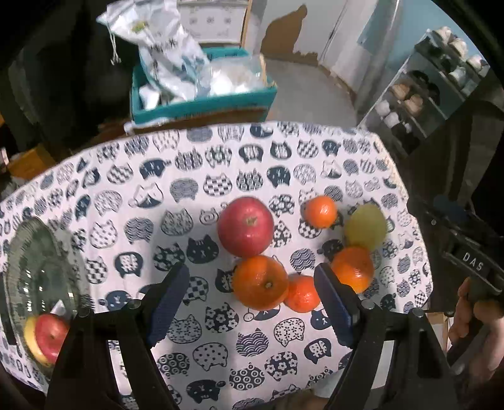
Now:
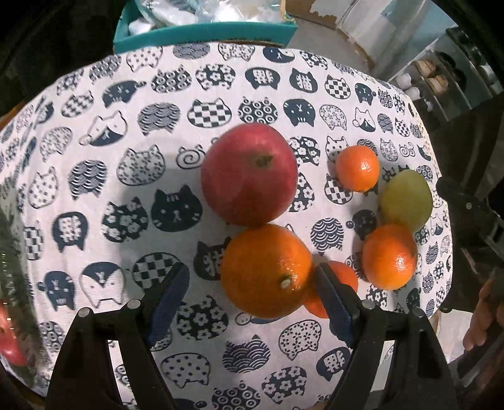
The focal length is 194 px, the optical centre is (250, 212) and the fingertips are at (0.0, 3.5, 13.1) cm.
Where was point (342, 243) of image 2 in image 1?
[314, 264]
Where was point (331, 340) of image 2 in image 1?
[313, 333]
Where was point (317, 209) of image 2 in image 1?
[294, 243]
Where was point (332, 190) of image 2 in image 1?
[304, 230]
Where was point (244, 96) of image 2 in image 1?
[239, 169]
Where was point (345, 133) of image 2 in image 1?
[314, 185]
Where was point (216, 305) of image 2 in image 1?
[230, 308]
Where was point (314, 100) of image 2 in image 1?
[289, 164]
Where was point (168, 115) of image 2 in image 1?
[190, 187]
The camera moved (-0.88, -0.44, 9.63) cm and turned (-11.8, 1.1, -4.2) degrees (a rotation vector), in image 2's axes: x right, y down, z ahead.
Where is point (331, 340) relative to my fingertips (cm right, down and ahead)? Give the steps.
Same point in image 1: (313, 333)
Lens distortion: large, but it has little effect on this depth
With the camera's turn undone = (313, 333) rotated by (11.8, -1.1, 4.2) degrees = (296, 286)
Shift in y = 286 − 340 = -54 px
Pixels from centre = 286 − 212 = 74 px
Depth = (focal length × move down − pixels from centre × move ahead) / shift = (194 × (-0.44) − 74 × 9.63) / (-54) = (-85.36 − 712.62) / (-54) = -797.98 / (-54) = 14.8 cm
Right of the camera ≈ 8.0 cm
Down from the camera ≈ 12.6 cm
From the fingertips = (right, down, depth) − fingertips = (8.0, 12.6, 14.8) − (0.0, 3.5, 13.1) = (8.0, 9.1, 1.7) cm
Would closing now pinch that exact spot? no
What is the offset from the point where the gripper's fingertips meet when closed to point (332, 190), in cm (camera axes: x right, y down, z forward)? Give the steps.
Same point in image 1: (304, 230)
Lens distortion: too large to triangulate
Estimated depth ≈ 18.6 cm
Right of the camera ≈ 8.4 cm
Down from the camera ≈ -2.3 cm
From the fingertips = (right, down, depth) − fingertips = (8.4, -2.3, 18.6) − (0.0, 3.5, 13.1) = (8.4, -5.8, 5.5) cm
Would closing now pinch that exact spot? no
